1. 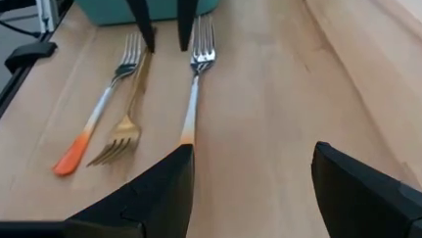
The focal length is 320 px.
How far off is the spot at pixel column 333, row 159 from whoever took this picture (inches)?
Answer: 3.6 inches
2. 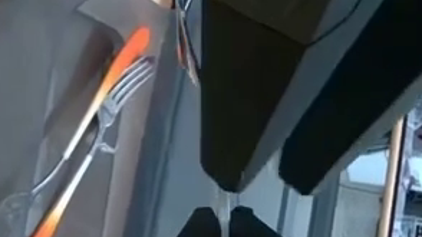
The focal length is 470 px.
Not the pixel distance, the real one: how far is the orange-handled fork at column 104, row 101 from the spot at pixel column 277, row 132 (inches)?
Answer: 9.1 inches
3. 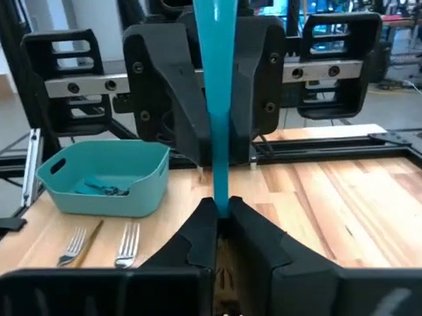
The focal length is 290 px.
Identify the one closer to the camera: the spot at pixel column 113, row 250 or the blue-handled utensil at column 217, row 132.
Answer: the blue-handled utensil at column 217, row 132
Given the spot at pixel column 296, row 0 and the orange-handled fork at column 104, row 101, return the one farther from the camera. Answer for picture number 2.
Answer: the orange-handled fork at column 104, row 101
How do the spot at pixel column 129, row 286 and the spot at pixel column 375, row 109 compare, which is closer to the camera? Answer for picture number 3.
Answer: the spot at pixel column 129, row 286
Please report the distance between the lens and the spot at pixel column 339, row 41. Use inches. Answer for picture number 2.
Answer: 3.2 inches
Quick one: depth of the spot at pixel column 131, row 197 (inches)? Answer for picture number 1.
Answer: 2.7 inches
